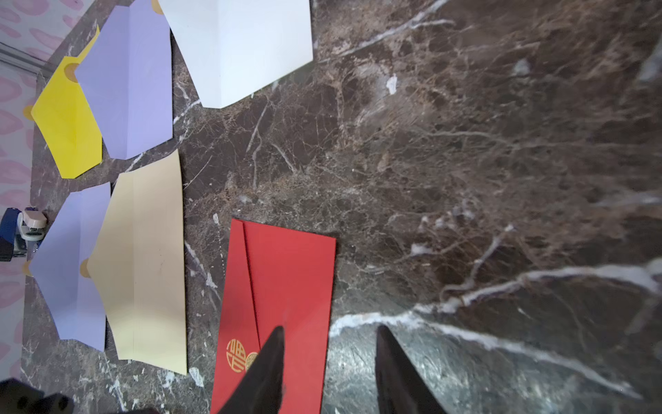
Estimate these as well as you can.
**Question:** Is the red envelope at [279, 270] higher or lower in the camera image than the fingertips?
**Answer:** higher

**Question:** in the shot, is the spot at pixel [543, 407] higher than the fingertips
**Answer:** no

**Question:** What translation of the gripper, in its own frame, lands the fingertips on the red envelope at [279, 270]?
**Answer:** 41 mm to the left, 39 mm down, 84 mm forward

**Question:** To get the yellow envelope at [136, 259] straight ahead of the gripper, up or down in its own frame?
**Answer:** down

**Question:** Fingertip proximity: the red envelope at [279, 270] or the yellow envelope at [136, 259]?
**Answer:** the red envelope

